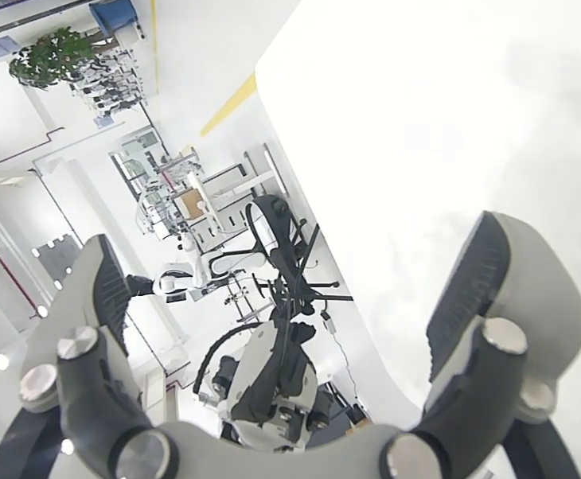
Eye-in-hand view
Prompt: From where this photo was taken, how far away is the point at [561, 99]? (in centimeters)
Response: 16.5

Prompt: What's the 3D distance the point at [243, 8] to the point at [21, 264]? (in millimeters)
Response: 6515

